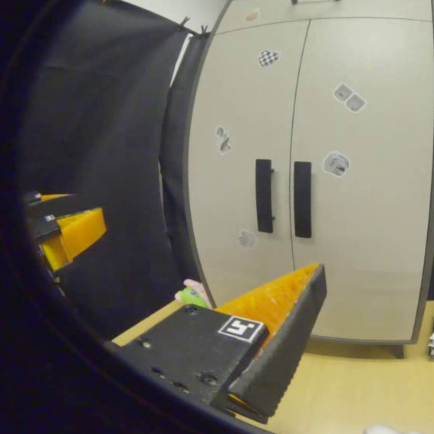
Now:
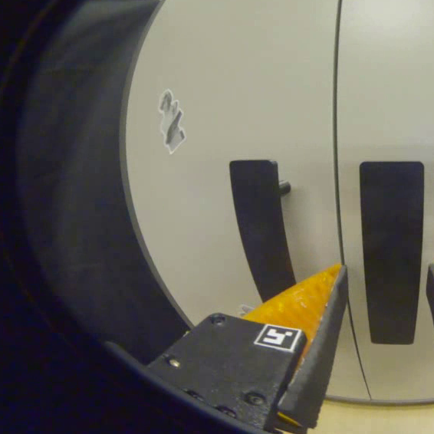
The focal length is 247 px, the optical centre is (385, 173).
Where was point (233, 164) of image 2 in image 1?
[257, 161]
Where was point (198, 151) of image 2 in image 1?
[235, 154]
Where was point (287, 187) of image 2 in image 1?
[273, 170]
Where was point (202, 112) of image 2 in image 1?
[238, 138]
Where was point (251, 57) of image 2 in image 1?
[260, 119]
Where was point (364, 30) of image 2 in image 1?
[302, 113]
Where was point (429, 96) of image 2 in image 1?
[321, 139]
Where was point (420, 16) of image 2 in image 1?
[322, 107]
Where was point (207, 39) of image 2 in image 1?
[239, 104]
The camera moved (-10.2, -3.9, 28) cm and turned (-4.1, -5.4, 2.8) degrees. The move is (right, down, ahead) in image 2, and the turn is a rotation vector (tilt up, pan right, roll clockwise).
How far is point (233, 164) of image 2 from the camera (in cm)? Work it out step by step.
Match in image 1: (257, 161)
Lens distortion: too large to triangulate
Depth ≈ 11.9 cm
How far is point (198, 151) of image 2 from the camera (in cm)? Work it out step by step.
Match in image 1: (235, 154)
Lens distortion: too large to triangulate
Depth ≈ 15.4 cm
